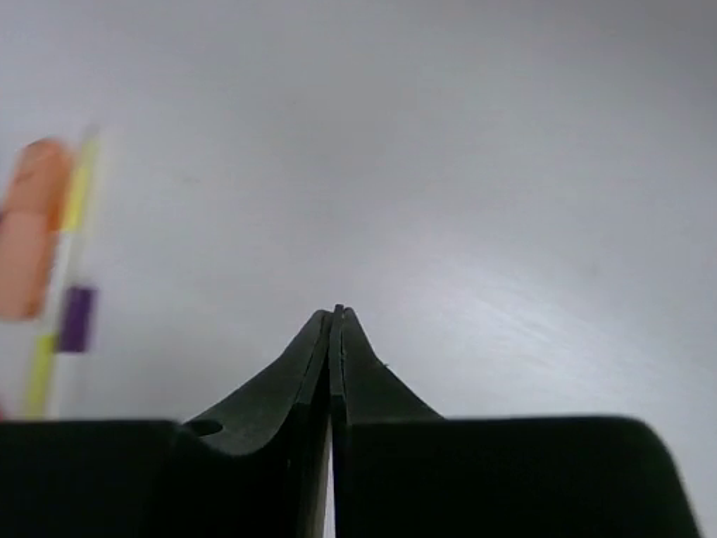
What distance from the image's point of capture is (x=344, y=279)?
268 mm

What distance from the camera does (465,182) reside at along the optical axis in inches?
10.97

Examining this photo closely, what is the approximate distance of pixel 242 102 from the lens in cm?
27.7

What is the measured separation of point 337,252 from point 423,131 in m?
0.08

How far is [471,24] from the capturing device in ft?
0.96

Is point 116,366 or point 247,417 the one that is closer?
point 247,417

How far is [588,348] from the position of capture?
0.891ft

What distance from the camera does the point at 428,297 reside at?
270mm

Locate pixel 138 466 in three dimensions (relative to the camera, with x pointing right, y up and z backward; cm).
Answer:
(-1.3, -1.1, -3.2)

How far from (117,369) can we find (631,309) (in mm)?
248

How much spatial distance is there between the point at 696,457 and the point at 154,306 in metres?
0.27

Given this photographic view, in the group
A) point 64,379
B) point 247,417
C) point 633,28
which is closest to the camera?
point 247,417

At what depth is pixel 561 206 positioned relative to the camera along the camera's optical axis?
0.920 feet

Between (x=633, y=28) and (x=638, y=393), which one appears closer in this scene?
(x=638, y=393)

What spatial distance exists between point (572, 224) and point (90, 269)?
23.6 cm

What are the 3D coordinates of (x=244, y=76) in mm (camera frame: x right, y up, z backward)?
(-58, 98, -279)

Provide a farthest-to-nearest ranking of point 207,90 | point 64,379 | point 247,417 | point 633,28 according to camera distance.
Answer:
point 633,28, point 207,90, point 64,379, point 247,417

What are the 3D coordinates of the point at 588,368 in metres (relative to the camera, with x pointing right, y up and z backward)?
(0.111, -0.048, -0.270)

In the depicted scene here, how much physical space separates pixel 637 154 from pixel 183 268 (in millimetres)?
237

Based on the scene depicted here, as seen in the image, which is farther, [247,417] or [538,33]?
[538,33]

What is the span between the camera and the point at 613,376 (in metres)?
0.27

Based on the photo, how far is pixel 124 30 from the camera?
278mm

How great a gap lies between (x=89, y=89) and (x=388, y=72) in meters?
0.15
